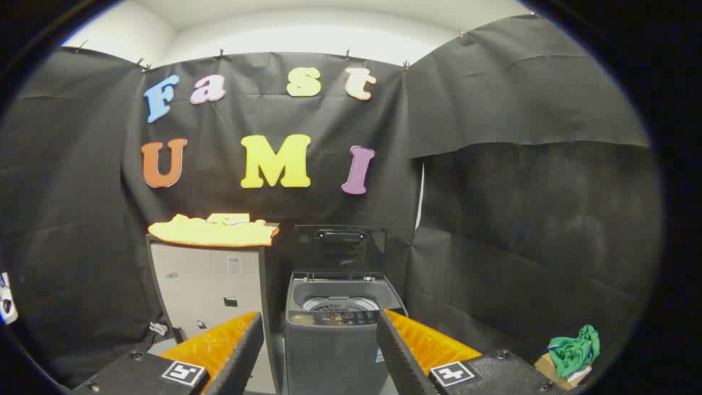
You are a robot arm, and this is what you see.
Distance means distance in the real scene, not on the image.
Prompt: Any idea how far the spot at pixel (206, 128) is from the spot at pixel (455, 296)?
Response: 160.1 cm.

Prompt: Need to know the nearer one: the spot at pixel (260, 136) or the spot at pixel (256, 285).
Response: The spot at pixel (256, 285).

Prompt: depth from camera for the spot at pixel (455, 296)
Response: 88.8 cm.

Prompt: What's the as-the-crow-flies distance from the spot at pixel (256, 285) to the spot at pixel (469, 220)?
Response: 86.8 cm.

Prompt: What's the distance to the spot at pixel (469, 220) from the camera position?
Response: 90.1 cm.

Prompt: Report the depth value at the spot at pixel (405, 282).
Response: 119.1 cm.

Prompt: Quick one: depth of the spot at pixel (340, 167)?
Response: 122.8 cm.

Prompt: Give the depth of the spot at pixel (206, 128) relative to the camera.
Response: 104.2 cm.

